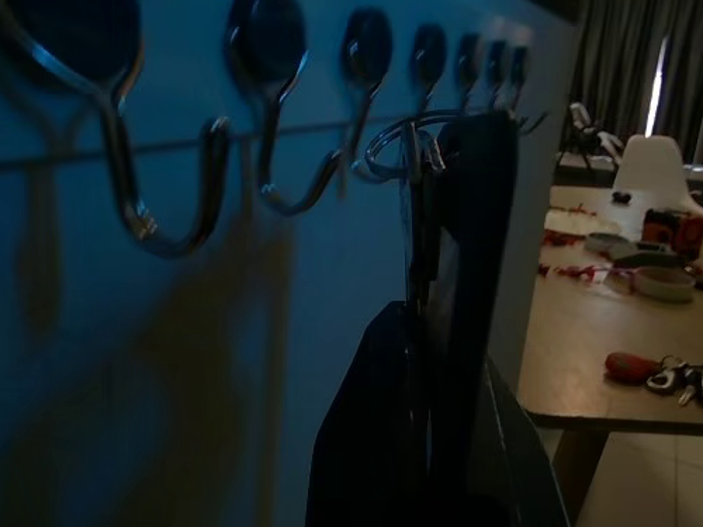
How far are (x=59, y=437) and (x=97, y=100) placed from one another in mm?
57

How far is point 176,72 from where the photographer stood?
9.6 cm

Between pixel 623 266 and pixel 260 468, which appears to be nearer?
pixel 260 468

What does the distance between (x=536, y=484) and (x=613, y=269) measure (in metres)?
0.888

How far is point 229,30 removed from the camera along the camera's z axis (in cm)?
10.5

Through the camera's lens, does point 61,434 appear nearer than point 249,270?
Yes

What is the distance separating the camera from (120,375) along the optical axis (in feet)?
0.347

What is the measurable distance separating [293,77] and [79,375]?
2.82 inches

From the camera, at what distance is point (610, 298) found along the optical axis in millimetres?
805

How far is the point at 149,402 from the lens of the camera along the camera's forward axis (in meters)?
0.115

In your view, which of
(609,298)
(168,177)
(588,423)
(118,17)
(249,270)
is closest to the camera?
(118,17)

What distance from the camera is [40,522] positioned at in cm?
9.8

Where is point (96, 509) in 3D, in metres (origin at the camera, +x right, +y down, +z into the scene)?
(-0.048, 0.047, 0.108)

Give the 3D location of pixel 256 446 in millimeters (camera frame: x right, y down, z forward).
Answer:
(-25, 49, 152)

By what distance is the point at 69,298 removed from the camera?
0.303 feet

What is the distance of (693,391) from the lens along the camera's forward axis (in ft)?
1.867

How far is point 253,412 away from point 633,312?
0.752 metres
